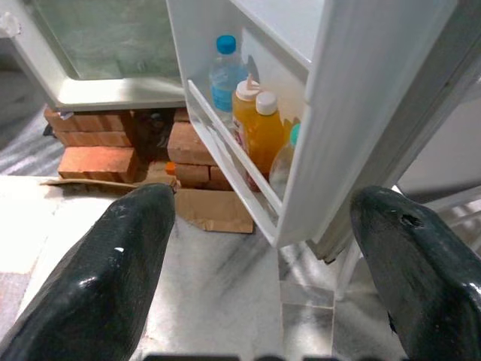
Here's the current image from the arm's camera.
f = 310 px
Q1. Grasp planning: width of the blue cap at (226, 41), in millimetres? Number only.
A1. 28

